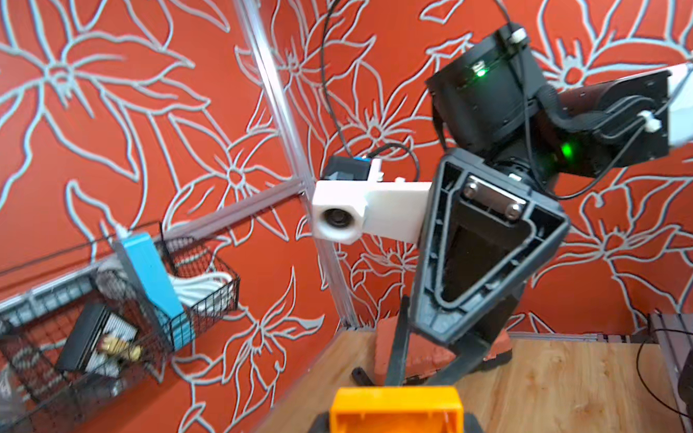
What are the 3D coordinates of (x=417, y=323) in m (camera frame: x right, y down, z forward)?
(0.028, 0.038, 0.130)

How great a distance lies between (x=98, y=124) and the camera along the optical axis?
62.3cm

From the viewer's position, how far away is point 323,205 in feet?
0.759

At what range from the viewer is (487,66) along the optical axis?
22.3 cm

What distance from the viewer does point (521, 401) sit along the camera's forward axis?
1.752ft

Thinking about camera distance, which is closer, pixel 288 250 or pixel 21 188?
pixel 21 188

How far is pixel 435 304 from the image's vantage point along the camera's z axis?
0.448 ft

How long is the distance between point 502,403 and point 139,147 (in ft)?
2.442

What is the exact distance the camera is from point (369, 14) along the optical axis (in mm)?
752

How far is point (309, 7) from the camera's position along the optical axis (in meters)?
0.817

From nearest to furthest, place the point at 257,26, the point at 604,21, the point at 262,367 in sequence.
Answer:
the point at 604,21, the point at 262,367, the point at 257,26

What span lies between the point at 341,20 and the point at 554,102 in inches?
26.11

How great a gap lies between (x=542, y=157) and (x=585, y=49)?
46.6cm

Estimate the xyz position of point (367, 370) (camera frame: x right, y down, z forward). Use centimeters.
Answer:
(5.1, 32.1, 76.7)

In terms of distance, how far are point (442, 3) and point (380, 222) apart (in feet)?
1.964

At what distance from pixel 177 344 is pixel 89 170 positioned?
293mm

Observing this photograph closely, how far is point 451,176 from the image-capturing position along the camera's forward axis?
171mm

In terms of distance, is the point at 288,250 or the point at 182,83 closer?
the point at 182,83

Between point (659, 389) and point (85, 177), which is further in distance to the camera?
point (85, 177)

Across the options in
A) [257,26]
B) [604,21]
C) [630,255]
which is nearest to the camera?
[604,21]

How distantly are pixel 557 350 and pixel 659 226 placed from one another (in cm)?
28.0

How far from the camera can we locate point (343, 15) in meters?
0.783

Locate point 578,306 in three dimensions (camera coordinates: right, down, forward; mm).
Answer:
(493, 178, 673)
